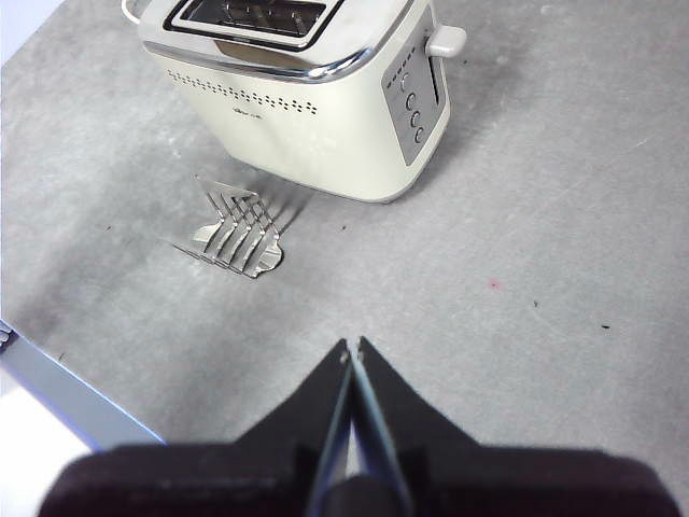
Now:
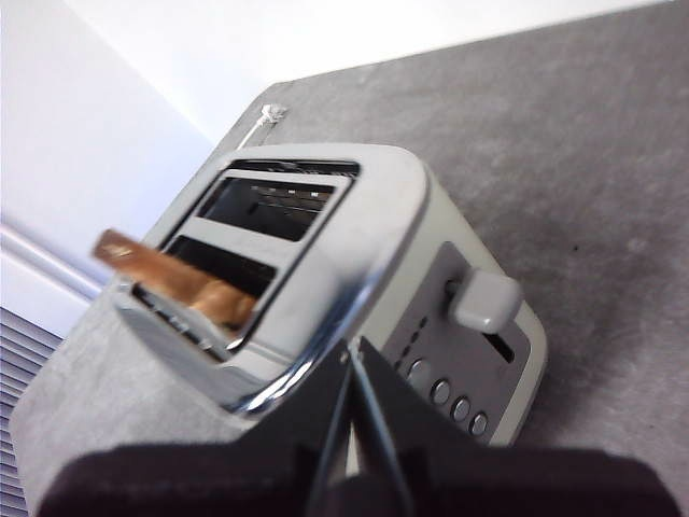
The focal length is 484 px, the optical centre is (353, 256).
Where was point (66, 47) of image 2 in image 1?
out of view
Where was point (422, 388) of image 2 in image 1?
[404, 93]
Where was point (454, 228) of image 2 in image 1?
[430, 0]
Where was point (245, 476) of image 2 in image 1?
on the gripper
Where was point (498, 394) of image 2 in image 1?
[430, 122]
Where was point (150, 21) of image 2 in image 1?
out of view
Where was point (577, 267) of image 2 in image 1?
[466, 72]
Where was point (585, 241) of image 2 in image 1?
[471, 57]
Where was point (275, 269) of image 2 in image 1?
[320, 7]
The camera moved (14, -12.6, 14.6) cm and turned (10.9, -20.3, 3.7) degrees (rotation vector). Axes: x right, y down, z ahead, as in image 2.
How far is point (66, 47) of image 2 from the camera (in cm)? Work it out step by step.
In image 1: out of view, so can't triangulate
Depth by eye: about 121.6 cm
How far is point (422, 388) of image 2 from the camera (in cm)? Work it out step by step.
In image 1: (404, 93)
Lens distortion: small
With the camera's turn undone = (404, 93) rotated by (-10.9, 20.3, -3.7) degrees = (577, 171)
Shift in y = 171 - 388 = -217 px
Pixels from centre = 171 - 256 = -85 px
Depth = (focal length * move down - pixels from centre * move ahead) / shift = (484 * (-12.6) - (-85) * 14.6) / (-217) = (-6098.4 - (-1241)) / (-217) = -4857.4 / (-217) = 22.4 cm
